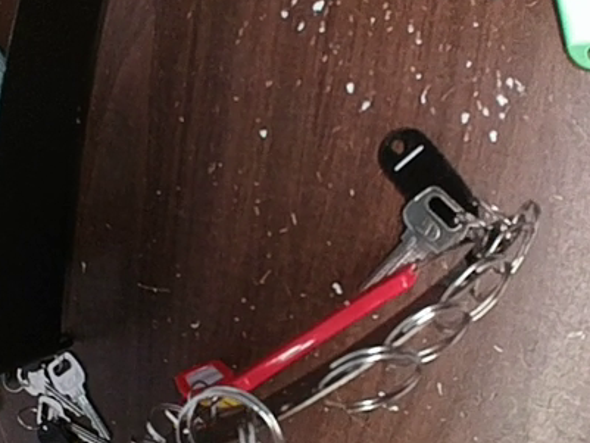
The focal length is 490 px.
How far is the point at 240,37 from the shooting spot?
0.211 meters

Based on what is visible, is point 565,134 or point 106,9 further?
point 106,9

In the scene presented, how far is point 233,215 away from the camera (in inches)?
8.45

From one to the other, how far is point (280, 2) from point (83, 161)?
0.126m

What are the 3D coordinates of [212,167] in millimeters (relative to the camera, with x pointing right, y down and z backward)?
(-36, -24, -217)

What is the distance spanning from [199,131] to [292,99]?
0.045 m

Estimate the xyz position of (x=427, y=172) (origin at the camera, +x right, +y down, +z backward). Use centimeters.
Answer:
(5.2, -1.9, -19.0)

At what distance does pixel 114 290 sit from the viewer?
0.234 m

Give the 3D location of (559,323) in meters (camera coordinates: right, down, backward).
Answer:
(0.107, 0.039, -0.178)

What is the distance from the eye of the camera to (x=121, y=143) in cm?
23.0

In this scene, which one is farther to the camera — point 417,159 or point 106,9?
point 106,9

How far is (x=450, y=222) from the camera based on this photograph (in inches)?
7.40

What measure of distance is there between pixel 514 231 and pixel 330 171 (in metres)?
0.078

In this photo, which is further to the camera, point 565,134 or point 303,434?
point 303,434

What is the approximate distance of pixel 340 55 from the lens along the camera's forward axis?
199 millimetres

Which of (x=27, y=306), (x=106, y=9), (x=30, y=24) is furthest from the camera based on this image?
(x=106, y=9)

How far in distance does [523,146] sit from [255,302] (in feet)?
0.425

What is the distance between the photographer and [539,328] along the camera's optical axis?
0.591 ft

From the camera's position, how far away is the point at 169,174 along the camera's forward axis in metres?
0.223

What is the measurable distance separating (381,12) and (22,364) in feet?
0.725

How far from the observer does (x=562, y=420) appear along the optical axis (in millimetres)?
177

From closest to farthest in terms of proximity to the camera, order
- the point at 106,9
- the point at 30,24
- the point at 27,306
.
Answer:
1. the point at 30,24
2. the point at 27,306
3. the point at 106,9

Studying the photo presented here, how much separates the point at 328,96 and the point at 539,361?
0.139m
